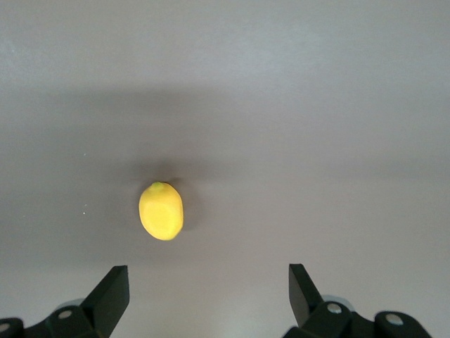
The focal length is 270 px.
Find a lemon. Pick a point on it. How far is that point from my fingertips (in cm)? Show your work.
Where the fingertips would meet: pixel (208, 269), depth ≈ 16.4 cm
Lemon: pixel (159, 202), depth ≈ 38.0 cm
Forward = object depth - fingertip depth = 38.0 - 16.4 = 21.6 cm
Right of the fingertips ≈ -8.3 cm
Down from the fingertips ≈ -1.5 cm
Distance = √(forward² + right² + down²) = √(21.6² + (-8.3)² + (-1.5)²) = 23.2 cm
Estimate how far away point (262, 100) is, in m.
0.386
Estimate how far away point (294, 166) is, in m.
0.419
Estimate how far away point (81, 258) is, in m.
0.459
